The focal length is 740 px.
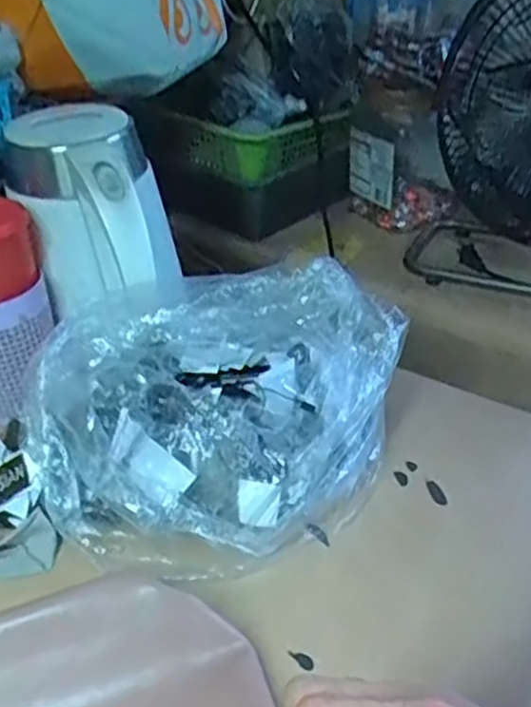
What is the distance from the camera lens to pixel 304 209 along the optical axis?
1081mm

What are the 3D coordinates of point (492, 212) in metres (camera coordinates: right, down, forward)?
(0.278, -0.171, 0.917)

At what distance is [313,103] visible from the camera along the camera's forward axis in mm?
1038

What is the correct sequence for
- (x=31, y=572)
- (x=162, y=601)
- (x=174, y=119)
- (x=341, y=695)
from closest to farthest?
(x=341, y=695) → (x=162, y=601) → (x=31, y=572) → (x=174, y=119)

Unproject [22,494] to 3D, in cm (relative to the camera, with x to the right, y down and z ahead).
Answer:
(-17.6, 10.4, 54.6)

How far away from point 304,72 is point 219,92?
0.415 feet

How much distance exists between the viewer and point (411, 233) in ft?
3.269

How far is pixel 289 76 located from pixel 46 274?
1.676ft

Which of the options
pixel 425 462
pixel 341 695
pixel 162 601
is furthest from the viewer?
pixel 425 462

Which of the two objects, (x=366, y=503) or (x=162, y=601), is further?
(x=366, y=503)

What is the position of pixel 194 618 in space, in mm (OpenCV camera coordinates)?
(-43, 160, 437)

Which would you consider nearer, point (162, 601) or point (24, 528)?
point (162, 601)

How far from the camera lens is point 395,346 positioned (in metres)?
0.545

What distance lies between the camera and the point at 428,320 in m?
0.852

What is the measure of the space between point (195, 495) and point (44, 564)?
0.115m

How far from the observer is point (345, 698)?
25.1 centimetres

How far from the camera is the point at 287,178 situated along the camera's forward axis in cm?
107.5

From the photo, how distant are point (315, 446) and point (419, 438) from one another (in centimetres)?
10.6

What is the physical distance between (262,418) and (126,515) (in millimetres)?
116

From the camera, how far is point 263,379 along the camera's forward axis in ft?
1.700

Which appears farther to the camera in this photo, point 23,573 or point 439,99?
point 439,99

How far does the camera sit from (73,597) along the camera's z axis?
1.409 feet

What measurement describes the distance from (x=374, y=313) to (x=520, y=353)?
300 mm
